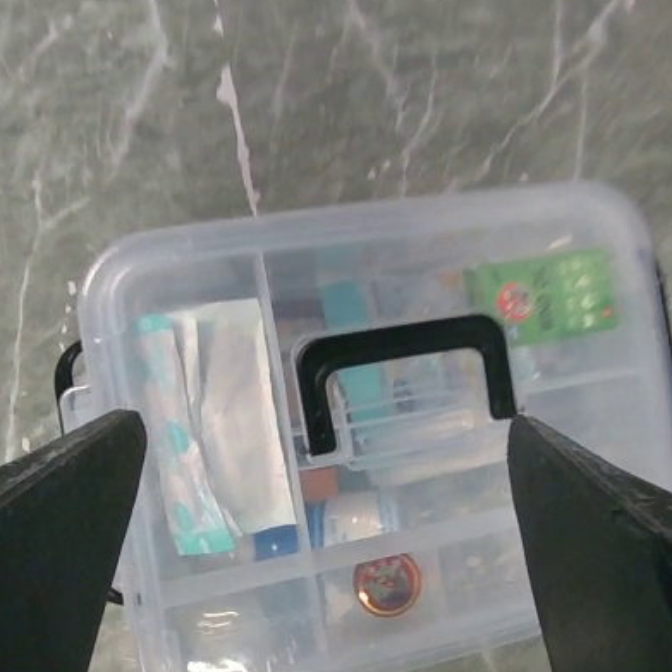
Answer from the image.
For the green packet at (545, 298) to be kept by the crop, which half of the frame should be trimmed off, right or left?
left
Suppose the robot picks up the black handle at (336, 353), then the green packet at (545, 298). Which way does its hand move between the picks, left or right?
right
